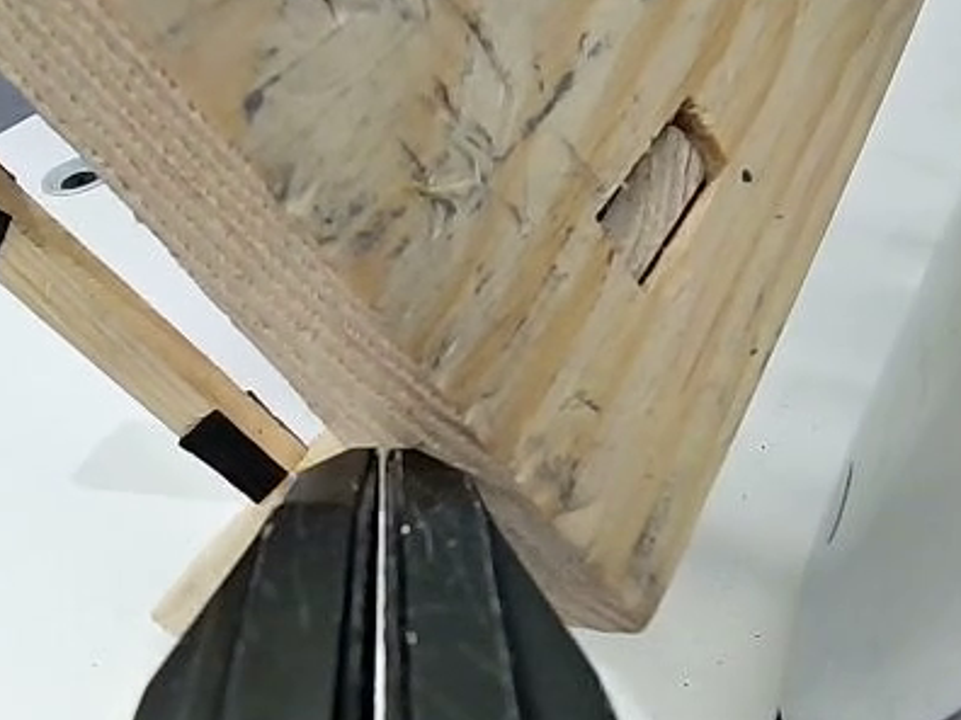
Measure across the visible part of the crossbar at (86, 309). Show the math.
Actual size ~ 1.9 cm
Endpoints: (63, 335), (118, 274)
Apparent size = sqrt((118 - 63)**2 + (335 - 274)**2) = 82 px
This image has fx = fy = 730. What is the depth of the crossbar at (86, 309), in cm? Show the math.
Depth = focal length * actual size / apparent size = 730 * 1.9 / 82 = 16.9 cm
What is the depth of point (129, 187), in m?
0.084
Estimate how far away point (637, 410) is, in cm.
10.7
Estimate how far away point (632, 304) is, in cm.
10.6
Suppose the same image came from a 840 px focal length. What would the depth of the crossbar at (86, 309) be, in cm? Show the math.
Depth = focal length * actual size / apparent size = 840 * 1.9 / 82 = 19.5 cm
